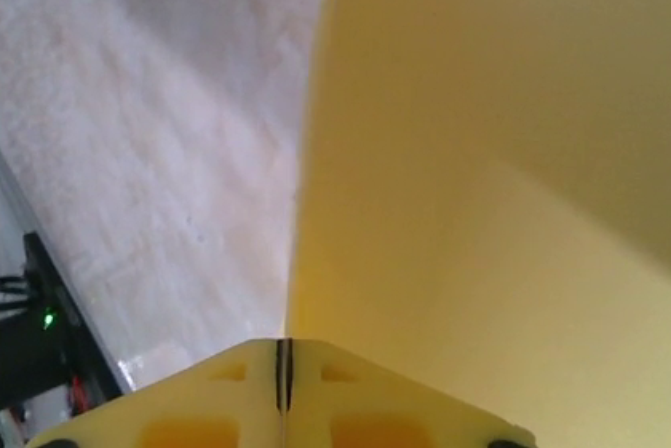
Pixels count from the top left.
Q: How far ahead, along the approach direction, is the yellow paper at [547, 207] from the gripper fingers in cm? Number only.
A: 2.1
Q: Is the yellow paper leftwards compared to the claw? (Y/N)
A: N
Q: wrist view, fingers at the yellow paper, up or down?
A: up
